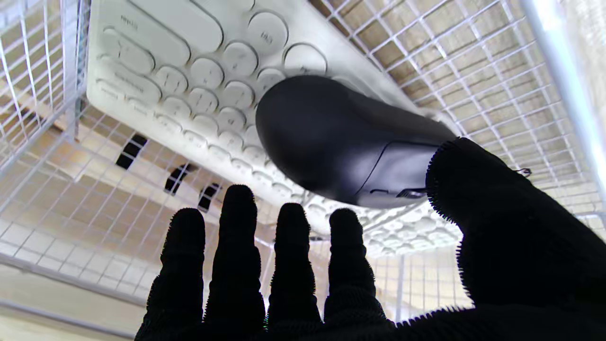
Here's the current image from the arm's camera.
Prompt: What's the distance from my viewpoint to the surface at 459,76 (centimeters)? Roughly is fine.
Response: 15 centimetres

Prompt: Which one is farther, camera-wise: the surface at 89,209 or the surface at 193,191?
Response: the surface at 193,191

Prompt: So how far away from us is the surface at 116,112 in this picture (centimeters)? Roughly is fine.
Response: 17 centimetres

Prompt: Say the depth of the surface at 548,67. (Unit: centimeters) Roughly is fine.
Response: 13 centimetres

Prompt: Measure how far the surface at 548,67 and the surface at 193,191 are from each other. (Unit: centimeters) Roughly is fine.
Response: 41 centimetres

